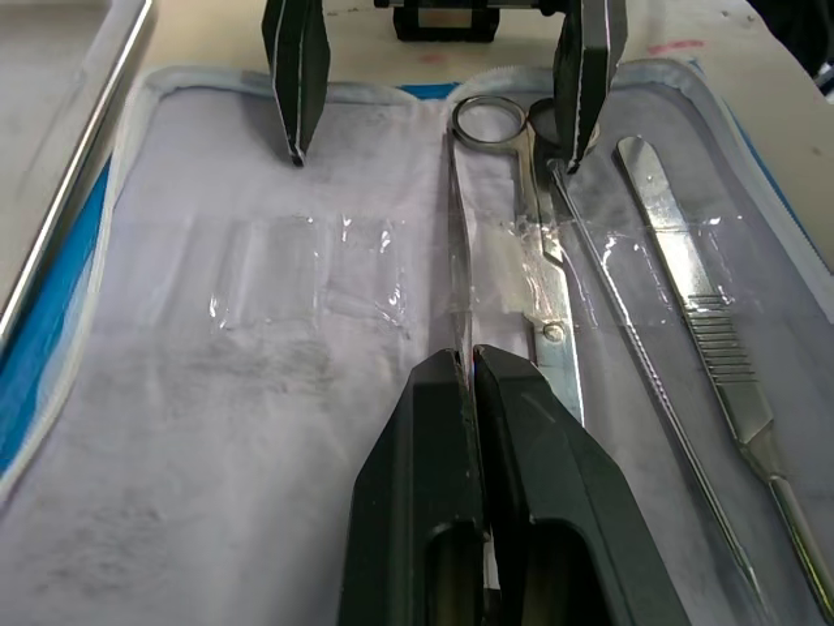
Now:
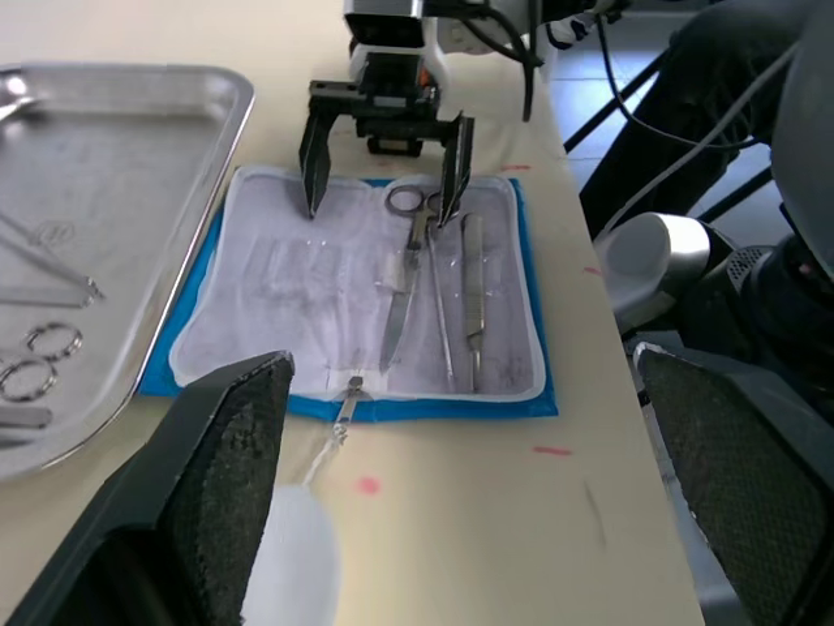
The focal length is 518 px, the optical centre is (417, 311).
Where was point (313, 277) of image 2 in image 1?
[333, 304]
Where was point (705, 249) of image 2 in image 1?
out of view
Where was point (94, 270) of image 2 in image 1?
out of view
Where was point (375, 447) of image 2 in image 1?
out of view
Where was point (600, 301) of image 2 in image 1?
out of view
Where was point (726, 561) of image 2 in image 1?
on the gripper
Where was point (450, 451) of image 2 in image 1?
out of view
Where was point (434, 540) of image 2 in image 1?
out of view
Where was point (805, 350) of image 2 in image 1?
out of view
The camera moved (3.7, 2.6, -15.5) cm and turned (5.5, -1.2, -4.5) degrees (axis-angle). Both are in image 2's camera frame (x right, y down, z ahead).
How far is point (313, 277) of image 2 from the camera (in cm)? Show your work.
Same point in image 1: (333, 304)
Lens distortion: small
With the camera's turn undone = (333, 304) rotated by (-5.5, 1.2, 4.5) degrees = (343, 348)
Parallax in y = 348 - 277 = 71 px
Pixels from centre = 348 - 311 = 37 px
Depth = (focal length * move down - pixels from centre * move ahead) / parallax = (518 * 2.6 - 37 * (-15.5)) / 71 = (1346.8 - (-573.5)) / 71 = 1920.3 / 71 = 27.0 cm
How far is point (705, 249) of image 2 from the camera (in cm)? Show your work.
Same point in image 1: out of view, so can't triangulate
Depth ≈ 45.2 cm
